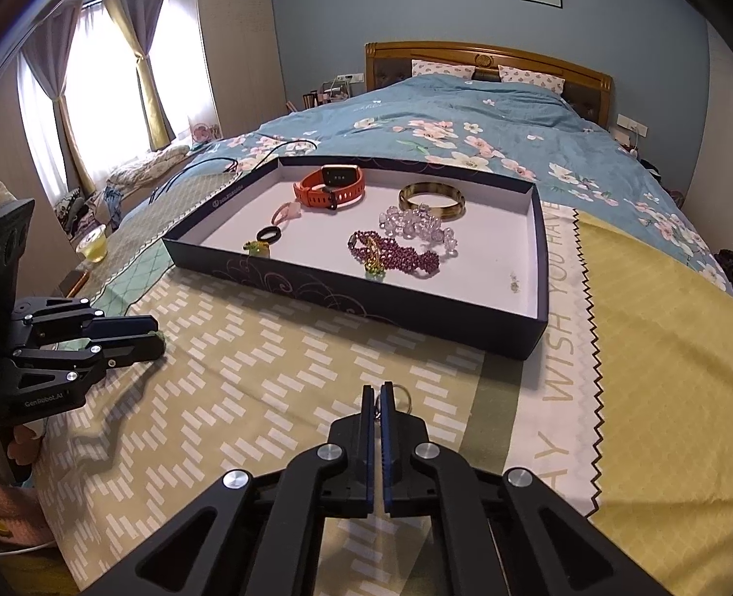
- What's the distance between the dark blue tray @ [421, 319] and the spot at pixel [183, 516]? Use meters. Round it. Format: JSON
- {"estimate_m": 0.14}
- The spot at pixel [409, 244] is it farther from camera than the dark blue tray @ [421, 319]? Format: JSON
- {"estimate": true}
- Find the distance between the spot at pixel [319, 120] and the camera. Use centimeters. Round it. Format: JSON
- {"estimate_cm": 107}
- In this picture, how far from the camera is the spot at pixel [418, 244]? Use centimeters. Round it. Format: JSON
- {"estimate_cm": 22}
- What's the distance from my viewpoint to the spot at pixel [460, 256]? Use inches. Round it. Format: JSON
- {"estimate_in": 8}
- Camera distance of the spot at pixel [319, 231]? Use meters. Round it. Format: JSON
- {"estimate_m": 0.25}
